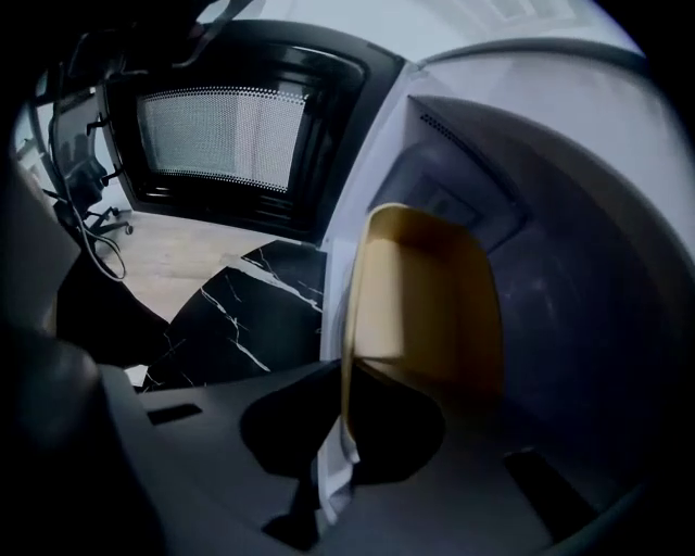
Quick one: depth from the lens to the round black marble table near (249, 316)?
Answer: 174 mm.
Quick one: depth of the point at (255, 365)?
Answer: 155 mm.
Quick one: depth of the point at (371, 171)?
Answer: 139 mm.
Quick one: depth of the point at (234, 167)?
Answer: 150 mm.
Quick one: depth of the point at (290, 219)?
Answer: 208 mm.
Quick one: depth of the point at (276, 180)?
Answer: 167 mm.
